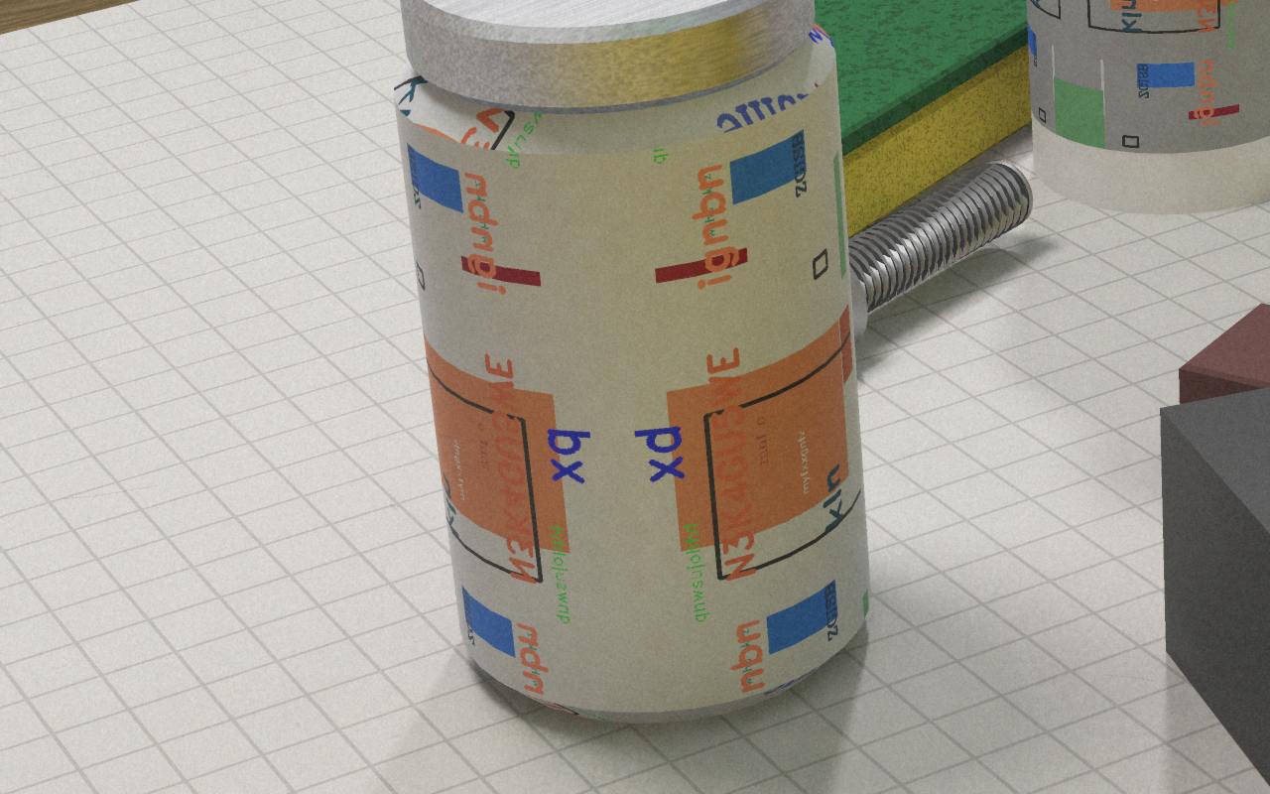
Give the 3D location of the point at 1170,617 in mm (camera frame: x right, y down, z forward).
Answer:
(95, 39, 633)

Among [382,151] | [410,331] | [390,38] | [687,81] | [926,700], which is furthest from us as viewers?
[390,38]

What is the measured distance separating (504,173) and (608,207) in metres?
0.018

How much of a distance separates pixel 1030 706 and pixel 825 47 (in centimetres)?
12.1

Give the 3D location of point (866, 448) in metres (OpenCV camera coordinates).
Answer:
(0.047, 0.010, 0.720)

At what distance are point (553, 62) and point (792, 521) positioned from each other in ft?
0.313

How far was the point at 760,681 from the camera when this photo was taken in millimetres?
626

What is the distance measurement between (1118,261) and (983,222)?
0.033 m

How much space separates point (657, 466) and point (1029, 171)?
26.0cm

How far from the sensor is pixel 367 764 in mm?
628

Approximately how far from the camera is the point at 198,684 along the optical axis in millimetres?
658

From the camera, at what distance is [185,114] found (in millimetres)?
919

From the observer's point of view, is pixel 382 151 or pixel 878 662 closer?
pixel 878 662

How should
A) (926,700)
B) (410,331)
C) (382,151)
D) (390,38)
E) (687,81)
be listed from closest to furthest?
(687,81), (926,700), (410,331), (382,151), (390,38)

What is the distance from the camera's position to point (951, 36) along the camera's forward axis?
2.776 feet

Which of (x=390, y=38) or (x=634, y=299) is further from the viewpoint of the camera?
(x=390, y=38)

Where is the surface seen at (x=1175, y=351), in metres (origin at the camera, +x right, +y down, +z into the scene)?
(0.113, -0.009, 0.747)

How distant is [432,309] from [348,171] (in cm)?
26.6

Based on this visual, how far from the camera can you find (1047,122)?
0.821m

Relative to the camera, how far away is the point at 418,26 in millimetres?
591

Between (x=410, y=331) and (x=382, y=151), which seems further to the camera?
(x=382, y=151)

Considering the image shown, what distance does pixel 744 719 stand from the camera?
0.631 meters

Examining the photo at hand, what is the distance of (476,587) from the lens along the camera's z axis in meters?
0.633
